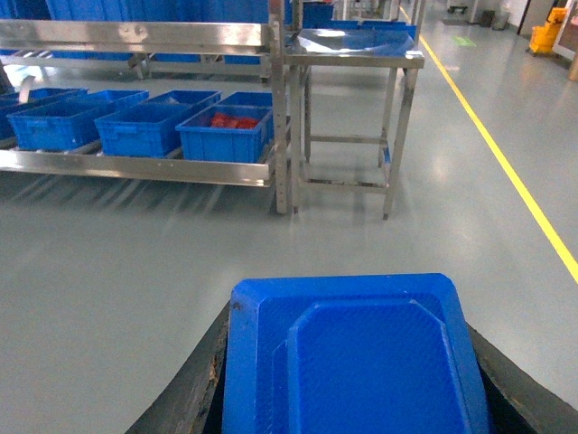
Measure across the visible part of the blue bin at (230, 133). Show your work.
Physical size: about 40.1 cm
Edges: (178, 130), (269, 136)
Size in pixels = sqrt((269 - 178)^2 + (136 - 130)^2) = 91 px
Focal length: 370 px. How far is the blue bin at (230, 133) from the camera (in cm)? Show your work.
Distance = focal length * physical size / size in pixels = 370 * 40.1 / 91 = 163.0 cm
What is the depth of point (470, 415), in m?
0.064
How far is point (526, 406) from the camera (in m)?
0.063
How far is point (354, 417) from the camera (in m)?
0.062
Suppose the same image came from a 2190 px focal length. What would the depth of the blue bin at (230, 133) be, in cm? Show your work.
Distance = focal length * physical size / size in pixels = 2190 * 40.1 / 91 = 965.0 cm
